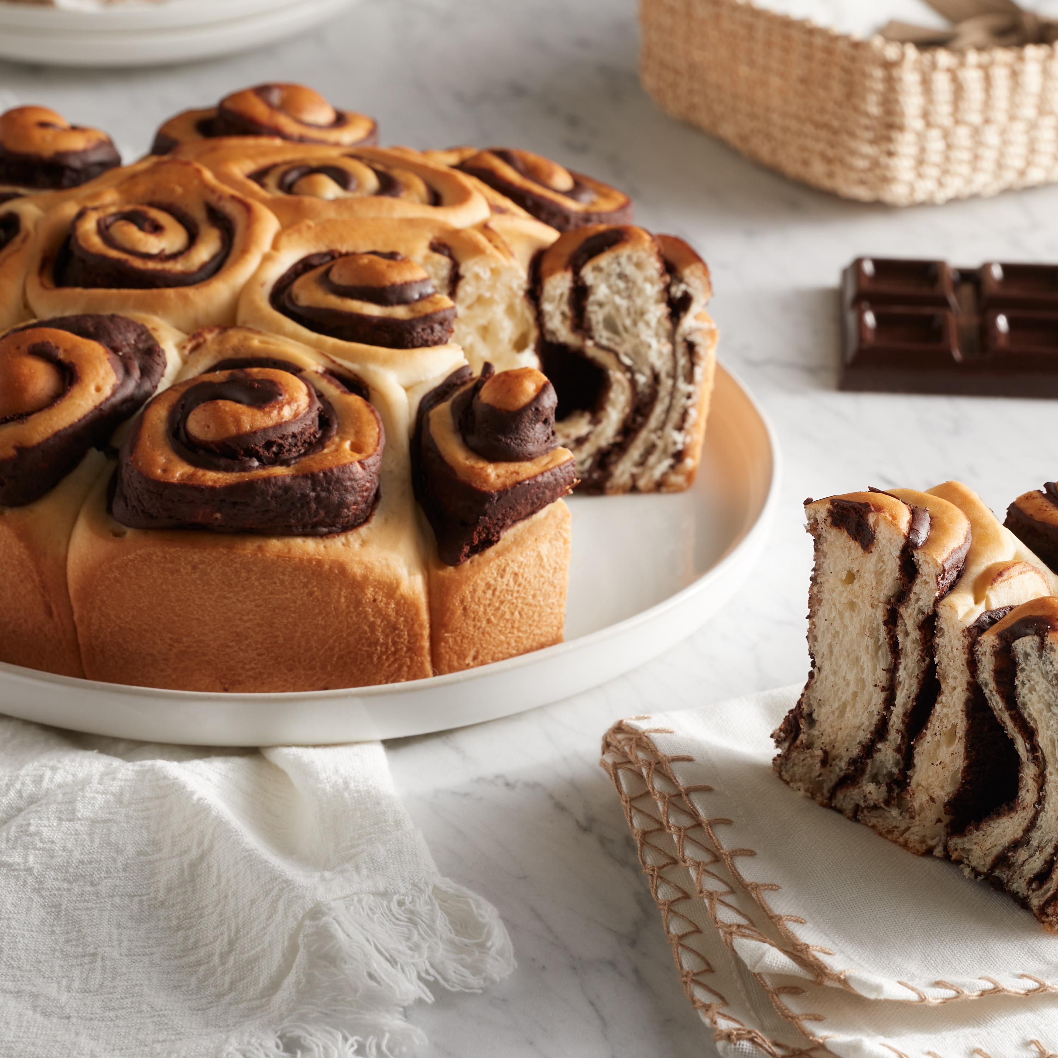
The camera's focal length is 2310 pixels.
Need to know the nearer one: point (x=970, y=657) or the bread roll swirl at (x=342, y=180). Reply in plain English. It's point (x=970, y=657).
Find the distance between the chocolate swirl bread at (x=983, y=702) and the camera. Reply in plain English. I'd estimate 0.510 meters.
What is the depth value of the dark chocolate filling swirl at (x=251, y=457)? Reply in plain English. Depth: 0.548 meters.
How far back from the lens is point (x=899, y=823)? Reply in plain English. It's roughly 0.536 meters from the lens.
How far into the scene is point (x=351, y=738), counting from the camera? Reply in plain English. It's 0.573 meters away.
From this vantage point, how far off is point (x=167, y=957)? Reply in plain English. Point (x=167, y=957) sits about 0.510 meters away.
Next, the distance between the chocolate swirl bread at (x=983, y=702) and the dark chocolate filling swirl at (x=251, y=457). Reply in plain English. approx 0.182 meters
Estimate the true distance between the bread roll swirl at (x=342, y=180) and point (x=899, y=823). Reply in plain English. ~0.251 meters
